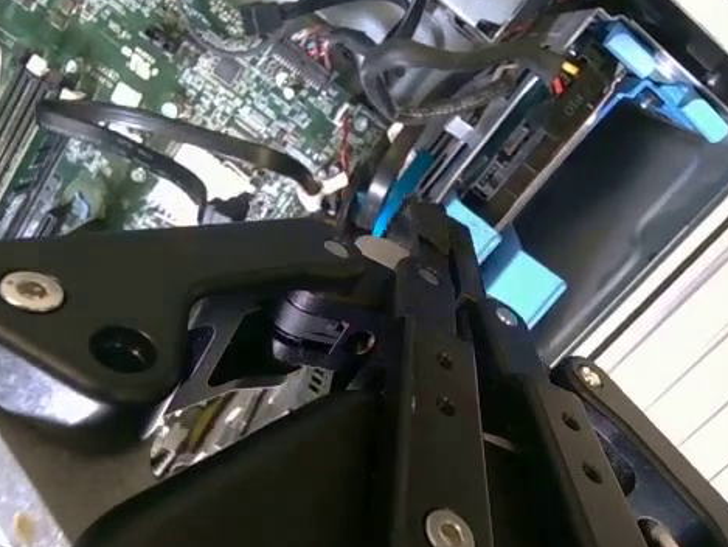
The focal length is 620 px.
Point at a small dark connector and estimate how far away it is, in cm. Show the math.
Position in the image: (264, 19)
Edge pixels: (242, 23), (283, 14)
Size in the image = √((283 − 242)² + (23 − 14)²) = 42 px
True size ≈ 1.9 cm
Depth = focal length × true size / size in the image = 620 × 1.9 / 42 = 28.0 cm
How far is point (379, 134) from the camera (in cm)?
32.9
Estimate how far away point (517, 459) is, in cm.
9.0
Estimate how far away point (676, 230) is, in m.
0.208
